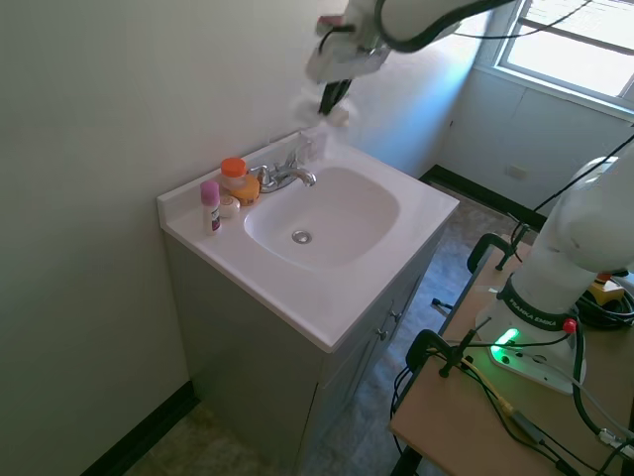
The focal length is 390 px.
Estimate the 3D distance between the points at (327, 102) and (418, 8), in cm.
28.4
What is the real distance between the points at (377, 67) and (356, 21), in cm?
16.3
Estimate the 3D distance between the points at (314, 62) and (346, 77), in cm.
9.5
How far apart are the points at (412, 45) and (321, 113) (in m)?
0.286
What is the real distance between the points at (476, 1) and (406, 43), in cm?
9.3
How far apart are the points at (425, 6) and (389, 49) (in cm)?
6.7
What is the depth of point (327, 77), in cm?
66.6
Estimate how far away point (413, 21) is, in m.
0.501
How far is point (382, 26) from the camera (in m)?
0.521
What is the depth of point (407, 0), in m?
0.494
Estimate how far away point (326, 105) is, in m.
0.759
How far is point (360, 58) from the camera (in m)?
0.674
